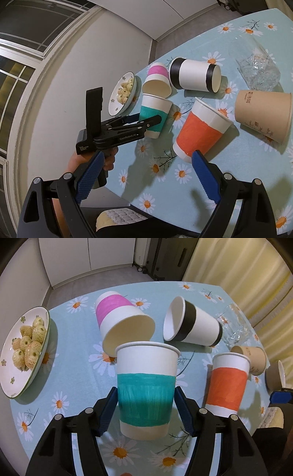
Depth-wise, of the orange-banded cup located at (201,132) and point (108,208), the nearer is the orange-banded cup located at (201,132).
The camera's distance to point (127,44) comes out to 108.9cm.
Point (142,128) lies at a distance from the orange-banded cup located at (201,132) of about 9.8cm.
Of point (114,27) and point (142,128), the one nearer the lens is point (142,128).
When point (126,18) and point (199,107) are compared by camera distance, the farther is point (126,18).
The camera's distance to point (114,191) comes out to 37.8cm.
The real-world distance between point (114,27) and point (127,44) is approximately 28.3cm.
